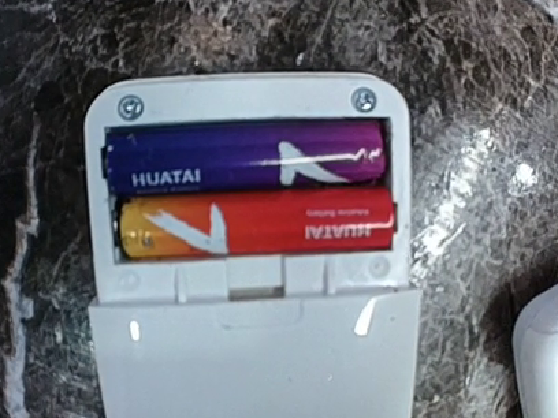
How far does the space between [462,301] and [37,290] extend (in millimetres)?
87

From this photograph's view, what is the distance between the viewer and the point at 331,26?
3.32 inches

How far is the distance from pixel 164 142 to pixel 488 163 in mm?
63

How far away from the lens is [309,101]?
0.073m

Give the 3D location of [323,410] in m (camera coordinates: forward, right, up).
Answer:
(0.074, 0.008, -0.034)

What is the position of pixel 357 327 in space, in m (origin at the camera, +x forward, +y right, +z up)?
(0.074, 0.013, -0.019)

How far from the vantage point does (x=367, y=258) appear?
0.075 meters

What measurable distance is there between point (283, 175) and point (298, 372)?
0.105 feet

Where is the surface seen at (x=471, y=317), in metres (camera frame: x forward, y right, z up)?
(0.092, 0.041, -0.022)

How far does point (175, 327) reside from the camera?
7.1 cm

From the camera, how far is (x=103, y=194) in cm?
7.1

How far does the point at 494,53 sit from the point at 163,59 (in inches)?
2.61

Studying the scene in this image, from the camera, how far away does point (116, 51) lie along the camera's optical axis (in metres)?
0.081

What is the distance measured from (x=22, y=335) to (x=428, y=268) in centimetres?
8.5

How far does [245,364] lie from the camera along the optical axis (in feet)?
0.236

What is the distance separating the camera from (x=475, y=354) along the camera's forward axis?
93 millimetres

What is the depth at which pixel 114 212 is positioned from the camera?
2.84 inches

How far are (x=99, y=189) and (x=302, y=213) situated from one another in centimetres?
3.2

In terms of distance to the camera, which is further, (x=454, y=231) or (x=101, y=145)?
(x=454, y=231)
